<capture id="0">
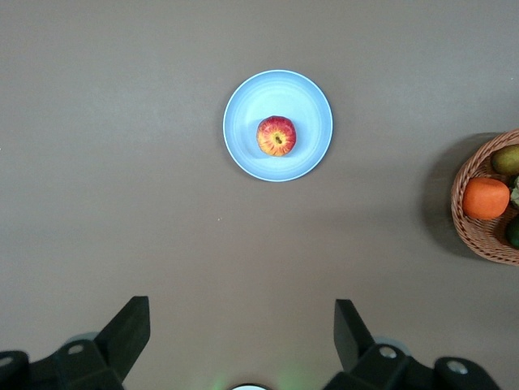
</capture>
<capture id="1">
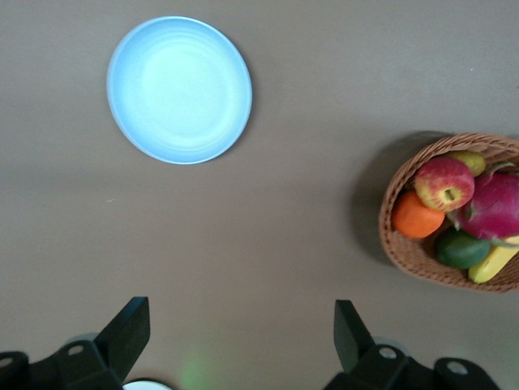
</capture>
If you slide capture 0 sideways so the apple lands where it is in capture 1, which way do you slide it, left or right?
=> right
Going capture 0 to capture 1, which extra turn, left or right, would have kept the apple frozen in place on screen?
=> right
